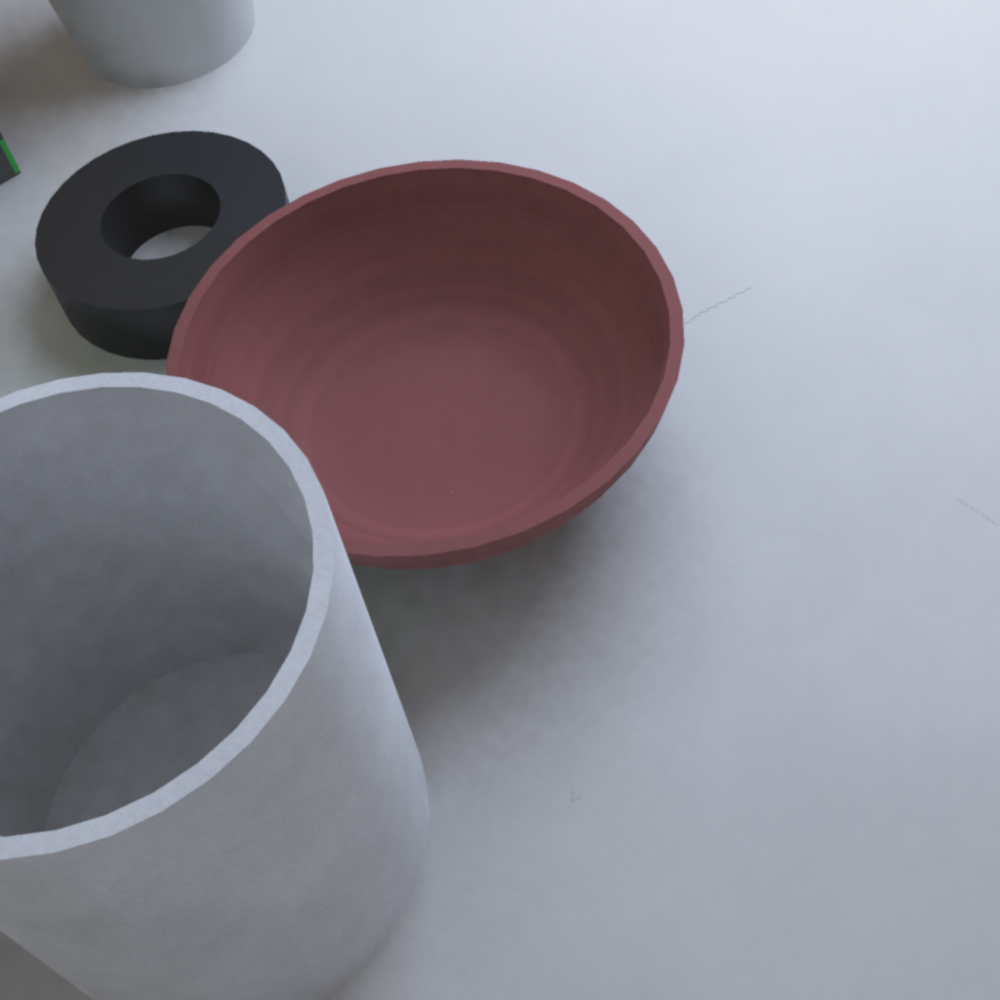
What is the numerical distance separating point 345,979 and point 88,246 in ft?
0.65

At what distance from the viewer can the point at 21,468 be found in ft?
0.73

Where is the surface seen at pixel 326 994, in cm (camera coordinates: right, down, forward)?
(-3.2, 9.2, 24.7)

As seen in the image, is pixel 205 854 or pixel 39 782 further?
pixel 39 782

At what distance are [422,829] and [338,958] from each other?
3.0cm

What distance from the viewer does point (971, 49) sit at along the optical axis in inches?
15.01

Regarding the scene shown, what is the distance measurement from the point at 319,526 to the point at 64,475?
0.06 metres

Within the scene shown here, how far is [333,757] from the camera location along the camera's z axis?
7.84 inches

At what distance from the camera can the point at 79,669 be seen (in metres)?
0.27

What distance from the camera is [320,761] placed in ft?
0.64

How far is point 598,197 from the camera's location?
31.2 centimetres

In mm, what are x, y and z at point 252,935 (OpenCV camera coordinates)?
(-39, 69, 211)

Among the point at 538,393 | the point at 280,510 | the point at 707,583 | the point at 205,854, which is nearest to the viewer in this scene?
the point at 205,854

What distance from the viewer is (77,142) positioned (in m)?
0.40

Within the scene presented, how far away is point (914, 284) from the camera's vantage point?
33.3 cm

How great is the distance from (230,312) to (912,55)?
8.35 inches

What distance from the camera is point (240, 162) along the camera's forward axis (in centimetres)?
35.6

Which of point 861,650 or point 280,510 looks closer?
point 280,510

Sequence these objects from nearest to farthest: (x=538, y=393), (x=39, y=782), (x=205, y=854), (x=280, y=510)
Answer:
(x=205, y=854), (x=280, y=510), (x=39, y=782), (x=538, y=393)

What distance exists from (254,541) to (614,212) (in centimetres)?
12.2

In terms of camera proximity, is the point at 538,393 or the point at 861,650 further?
the point at 538,393

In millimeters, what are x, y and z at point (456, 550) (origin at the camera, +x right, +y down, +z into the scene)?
(-9, 10, 260)

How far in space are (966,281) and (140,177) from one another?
21.7cm
